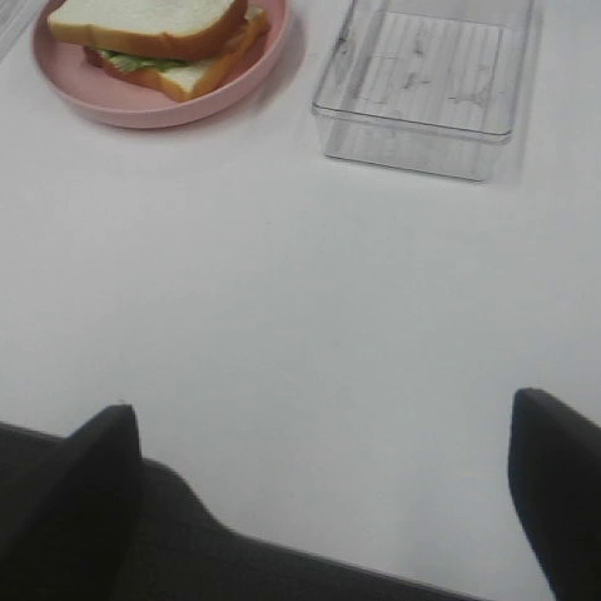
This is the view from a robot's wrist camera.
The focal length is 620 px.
[INFO] wrist-cam TCP alignment to the orange-brown crust near x=203, y=44: 7.5 cm left / 6.7 cm up
